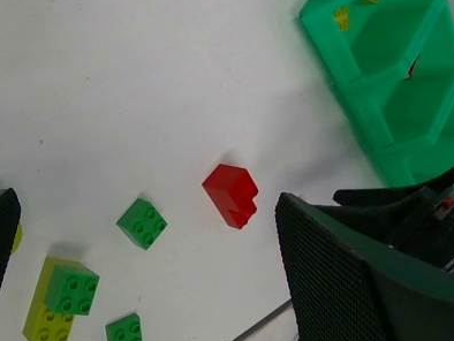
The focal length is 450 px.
Query: If a tool sweeps the yellow-green lego near [45, 326] rightward in the camera image, does the yellow-green lego near [45, 326] get closer to the dark green lego near [125, 331]?
Result: Yes.
Query: If I drag the red lego near [232, 190] straight away from the yellow-green lego near [45, 326], which way does it move in the image, right or left?
Result: Right.
Query: If a cover slid in from the right edge of the image, would the red lego near [232, 190] be hidden after or before the dark green lego near [125, 331]?
Result: Before.
